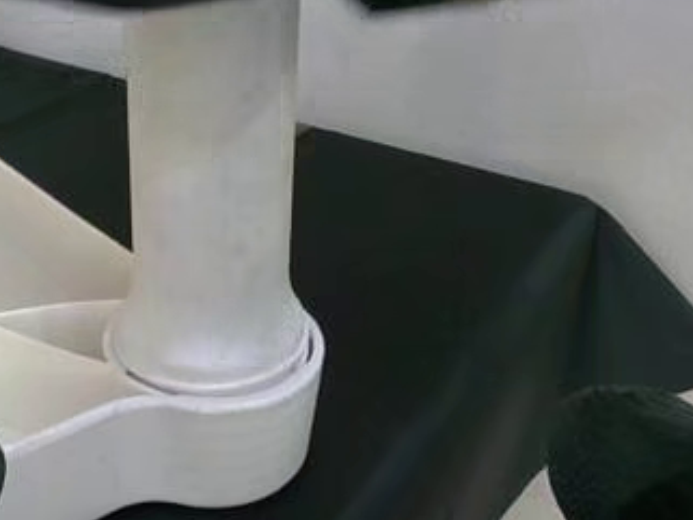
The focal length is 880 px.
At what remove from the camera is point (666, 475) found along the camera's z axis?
8.4 cm

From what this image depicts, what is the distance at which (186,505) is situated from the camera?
9.50 inches

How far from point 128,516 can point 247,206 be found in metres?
0.094

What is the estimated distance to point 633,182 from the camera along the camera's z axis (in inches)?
17.27

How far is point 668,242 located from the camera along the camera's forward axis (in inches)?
17.30

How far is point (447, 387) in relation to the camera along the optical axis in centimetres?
31.7

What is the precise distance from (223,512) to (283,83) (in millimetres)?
120

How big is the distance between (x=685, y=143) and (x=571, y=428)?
354 mm

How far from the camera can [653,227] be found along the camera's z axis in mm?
441

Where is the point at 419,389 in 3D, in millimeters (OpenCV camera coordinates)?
(25, 45, 309)

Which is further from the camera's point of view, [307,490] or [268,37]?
[307,490]

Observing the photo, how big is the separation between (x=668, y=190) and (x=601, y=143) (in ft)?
0.122

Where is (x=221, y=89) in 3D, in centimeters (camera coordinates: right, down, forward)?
(-2.7, -3.6, 18.9)

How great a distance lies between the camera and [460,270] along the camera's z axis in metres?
0.386

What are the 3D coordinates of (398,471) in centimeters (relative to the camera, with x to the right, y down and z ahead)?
(1.6, 6.6, 27.5)

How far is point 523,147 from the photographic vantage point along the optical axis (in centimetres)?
46.0

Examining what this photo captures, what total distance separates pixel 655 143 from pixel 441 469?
0.685ft

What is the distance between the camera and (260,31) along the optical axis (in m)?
0.181

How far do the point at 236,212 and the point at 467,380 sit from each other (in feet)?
0.478
